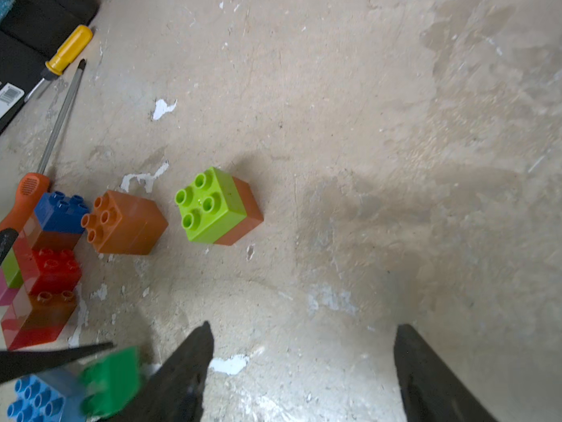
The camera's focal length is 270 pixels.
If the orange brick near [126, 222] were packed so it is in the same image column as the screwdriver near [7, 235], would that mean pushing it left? yes
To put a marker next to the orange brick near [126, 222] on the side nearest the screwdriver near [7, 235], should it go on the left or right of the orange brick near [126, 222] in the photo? left
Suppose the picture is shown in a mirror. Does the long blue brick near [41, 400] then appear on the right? yes
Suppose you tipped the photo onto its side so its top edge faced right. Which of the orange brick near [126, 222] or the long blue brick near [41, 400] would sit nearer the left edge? the long blue brick
